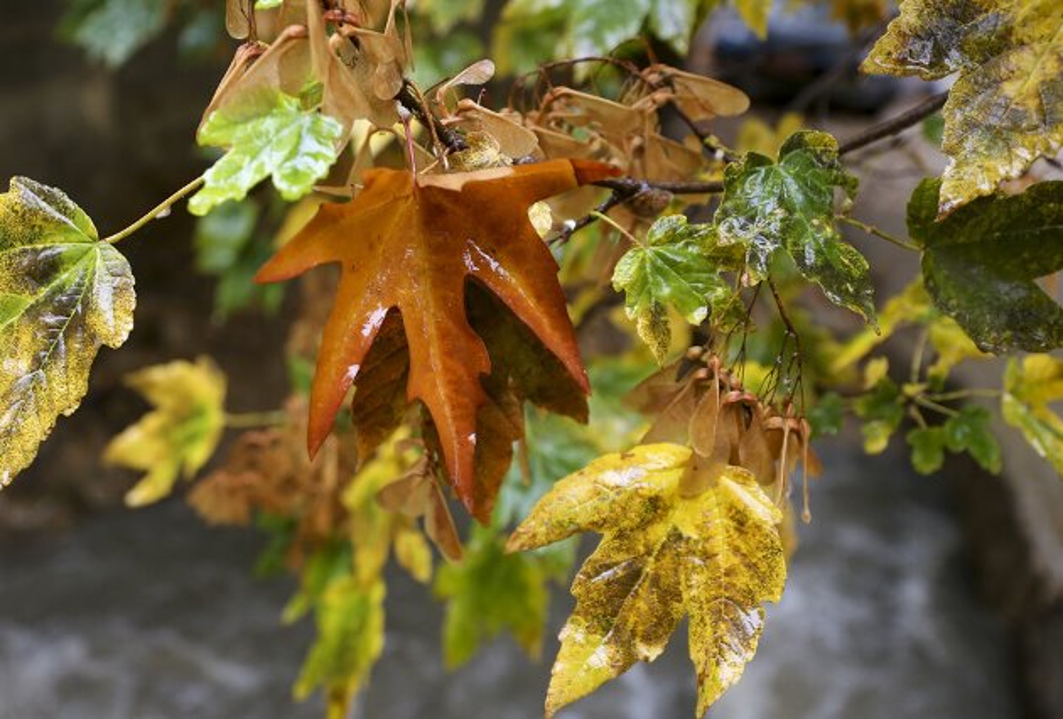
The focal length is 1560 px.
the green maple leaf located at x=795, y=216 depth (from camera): 41.1 cm
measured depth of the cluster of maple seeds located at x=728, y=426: 42.3 cm
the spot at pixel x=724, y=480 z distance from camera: 41.5 cm
